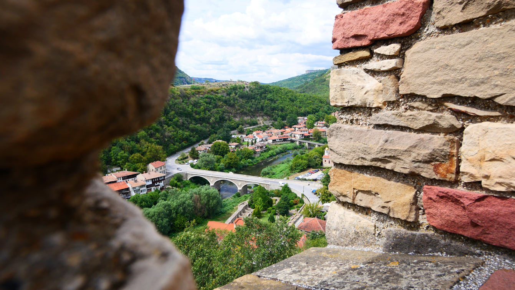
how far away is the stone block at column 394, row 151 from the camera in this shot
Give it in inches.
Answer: 44.8
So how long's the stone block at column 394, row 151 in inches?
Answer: 16.5
